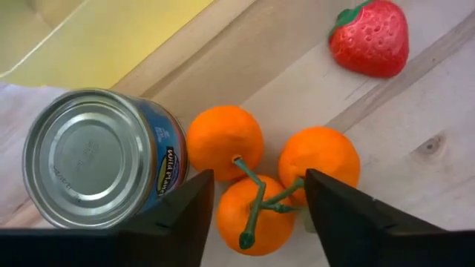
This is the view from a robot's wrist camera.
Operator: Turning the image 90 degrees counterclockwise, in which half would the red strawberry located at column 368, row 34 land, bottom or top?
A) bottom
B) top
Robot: B) top
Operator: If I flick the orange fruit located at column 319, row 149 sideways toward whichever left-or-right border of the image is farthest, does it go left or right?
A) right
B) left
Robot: B) left
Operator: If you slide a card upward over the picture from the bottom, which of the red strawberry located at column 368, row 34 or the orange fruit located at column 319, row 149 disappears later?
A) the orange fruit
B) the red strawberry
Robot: B) the red strawberry
